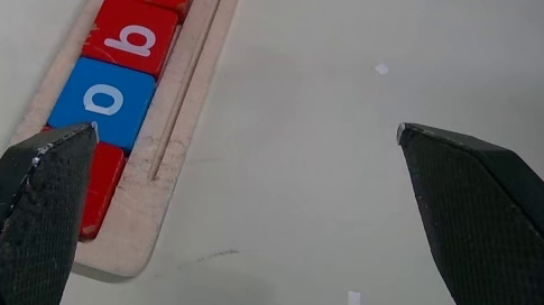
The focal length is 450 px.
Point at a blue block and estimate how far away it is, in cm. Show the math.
Location: (104, 93)
Edge pixels: (64, 89), (145, 115)
Size in pixels = sqrt((145 - 64)^2 + (115 - 89)^2) = 85 px
Actual size: about 3.0 cm
Distance = focal length * actual size / size in pixels = 450 * 3.0 / 85 = 15.9 cm
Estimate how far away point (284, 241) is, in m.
0.144
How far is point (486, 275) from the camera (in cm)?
7.2
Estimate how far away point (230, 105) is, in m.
0.164
